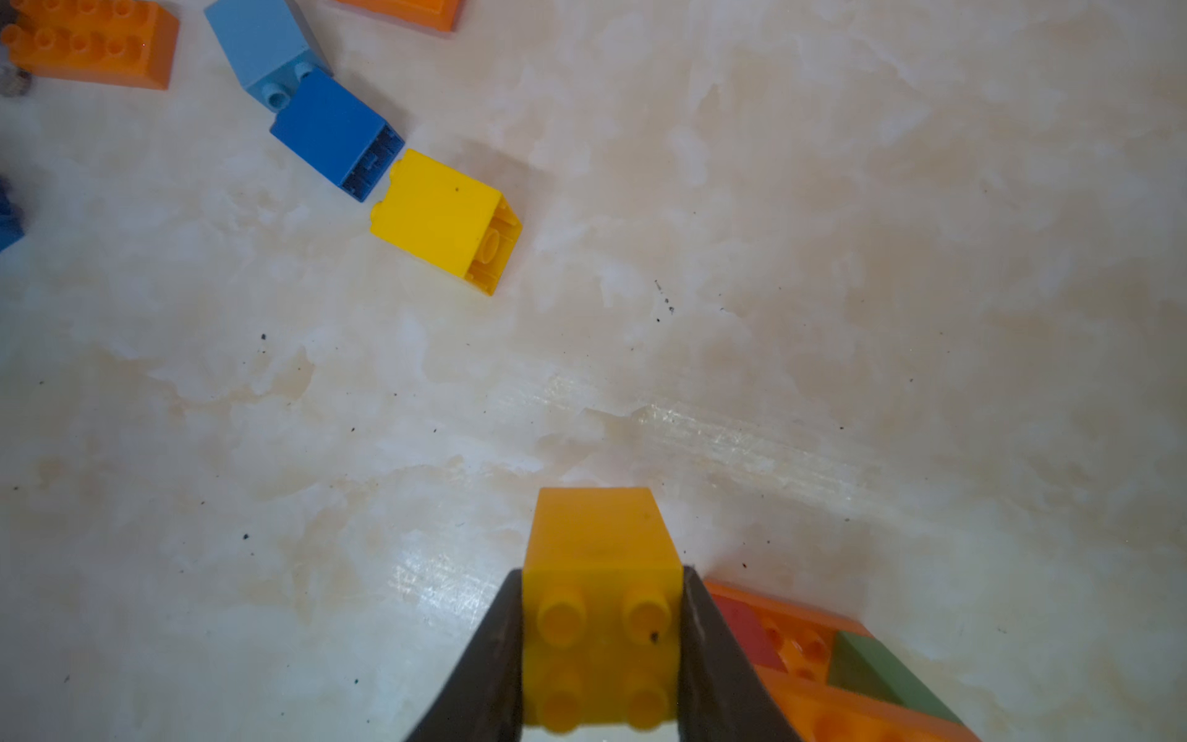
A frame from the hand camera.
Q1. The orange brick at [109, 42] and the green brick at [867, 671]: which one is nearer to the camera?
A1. Between the orange brick at [109, 42] and the green brick at [867, 671], the one that comes first in depth is the green brick.

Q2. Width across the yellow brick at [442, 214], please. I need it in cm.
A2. The yellow brick at [442, 214] is roughly 3.2 cm across.

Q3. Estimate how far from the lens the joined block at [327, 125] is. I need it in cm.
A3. The camera depth at the joined block at [327, 125] is 16.9 cm.

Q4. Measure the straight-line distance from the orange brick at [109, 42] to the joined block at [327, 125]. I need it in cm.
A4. The direct distance between the orange brick at [109, 42] and the joined block at [327, 125] works out to 10.4 cm.

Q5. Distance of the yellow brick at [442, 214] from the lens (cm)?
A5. The camera sees the yellow brick at [442, 214] at a depth of 14.9 cm.

